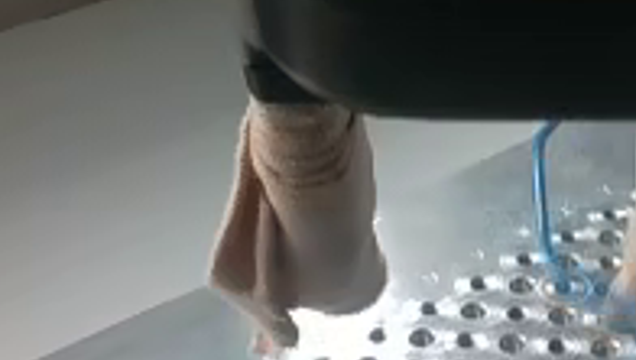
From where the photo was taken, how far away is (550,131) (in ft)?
1.299

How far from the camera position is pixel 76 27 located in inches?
99.34

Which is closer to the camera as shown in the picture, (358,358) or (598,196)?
(358,358)

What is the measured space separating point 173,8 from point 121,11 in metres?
0.129

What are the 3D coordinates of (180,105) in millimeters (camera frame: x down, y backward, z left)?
(-153, -2102, 281)

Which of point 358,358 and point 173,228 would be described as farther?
point 173,228

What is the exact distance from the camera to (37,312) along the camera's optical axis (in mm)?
1595

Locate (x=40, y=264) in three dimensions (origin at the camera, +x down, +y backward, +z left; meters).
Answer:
(0.141, -1.703, 0.452)

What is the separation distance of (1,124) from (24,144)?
0.119 meters

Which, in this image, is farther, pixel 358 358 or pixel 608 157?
pixel 608 157

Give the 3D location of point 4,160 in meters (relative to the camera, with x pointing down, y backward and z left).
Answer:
(-0.036, -2.016, 0.598)

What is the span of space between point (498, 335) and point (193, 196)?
1.521m

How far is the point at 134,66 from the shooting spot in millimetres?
2286

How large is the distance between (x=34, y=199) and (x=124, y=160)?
177 mm

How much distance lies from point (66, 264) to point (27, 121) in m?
0.544

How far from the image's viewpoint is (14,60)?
241.0 cm

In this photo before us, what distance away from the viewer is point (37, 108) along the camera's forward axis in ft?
7.139

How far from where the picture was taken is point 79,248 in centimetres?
172.0

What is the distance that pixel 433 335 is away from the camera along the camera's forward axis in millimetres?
306

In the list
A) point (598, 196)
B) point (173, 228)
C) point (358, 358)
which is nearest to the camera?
point (358, 358)

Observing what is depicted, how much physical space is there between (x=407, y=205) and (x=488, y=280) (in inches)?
2.17

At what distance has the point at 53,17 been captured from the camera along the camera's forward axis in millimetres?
2588

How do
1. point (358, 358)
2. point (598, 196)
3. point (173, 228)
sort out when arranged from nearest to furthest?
point (358, 358), point (598, 196), point (173, 228)
